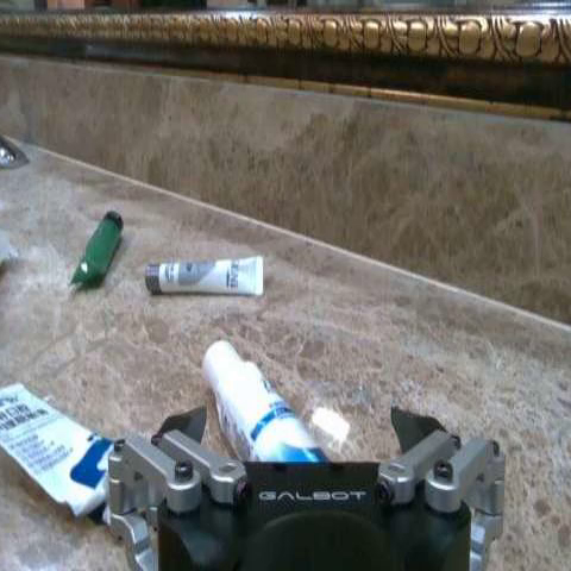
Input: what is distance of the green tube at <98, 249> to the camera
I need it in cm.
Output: 41.7cm
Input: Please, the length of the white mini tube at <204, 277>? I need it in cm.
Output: 11.5cm
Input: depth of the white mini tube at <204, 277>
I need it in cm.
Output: 37.8cm
